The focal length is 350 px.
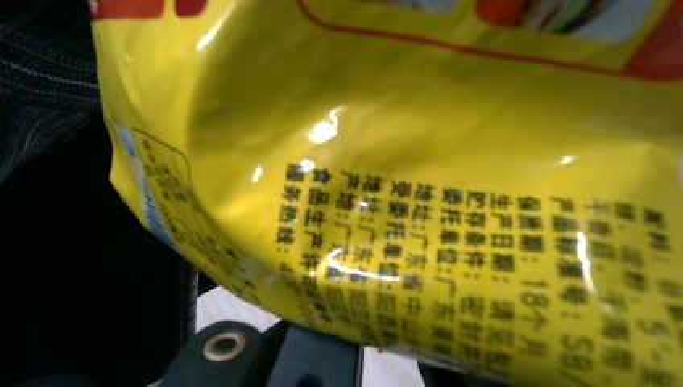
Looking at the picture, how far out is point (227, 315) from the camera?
33.4cm

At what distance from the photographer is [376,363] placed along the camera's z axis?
0.231 metres
